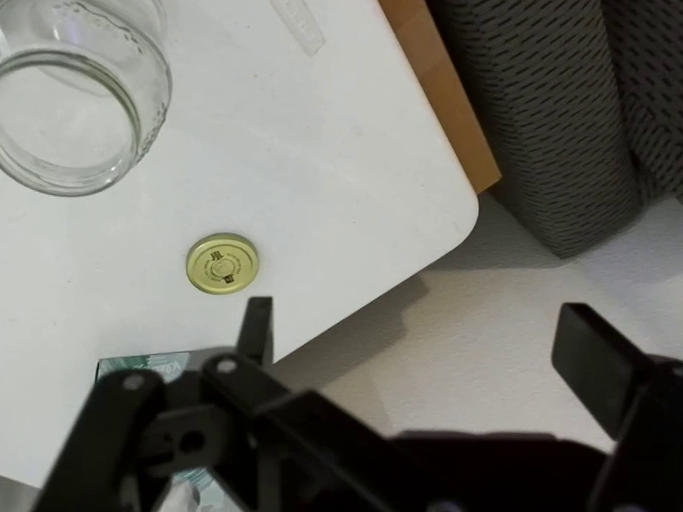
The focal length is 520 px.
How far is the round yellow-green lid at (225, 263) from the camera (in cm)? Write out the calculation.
Real size ~ 6.4 cm
Edge pixels: (187, 263), (258, 263)
Apparent size = 258 - 187 = 71 px
Depth = focal length * real size / apparent size = 520 * 6.4 / 71 = 46.9 cm
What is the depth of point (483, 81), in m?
0.530
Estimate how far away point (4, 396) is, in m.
0.521
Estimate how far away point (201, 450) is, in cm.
11.4
